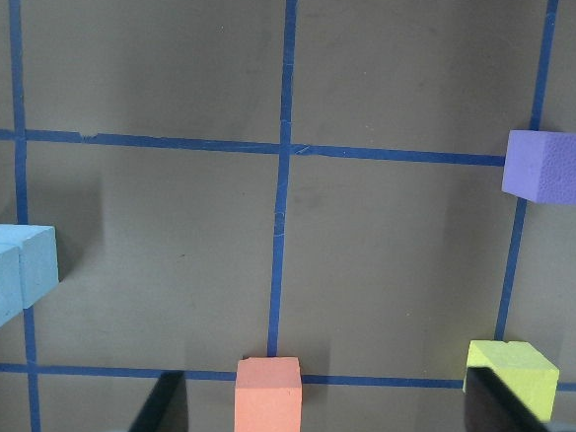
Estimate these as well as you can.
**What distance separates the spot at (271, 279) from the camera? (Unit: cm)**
Approx. 46.1 cm

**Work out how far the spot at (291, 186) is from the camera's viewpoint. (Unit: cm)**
Approx. 44.2 cm

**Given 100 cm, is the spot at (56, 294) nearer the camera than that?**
Yes

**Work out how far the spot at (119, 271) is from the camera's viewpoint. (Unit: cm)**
Approx. 45.5 cm

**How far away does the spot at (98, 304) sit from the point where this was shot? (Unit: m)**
Approx. 0.461 m

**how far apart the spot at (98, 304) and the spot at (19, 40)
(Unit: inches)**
Approx. 10.1 in

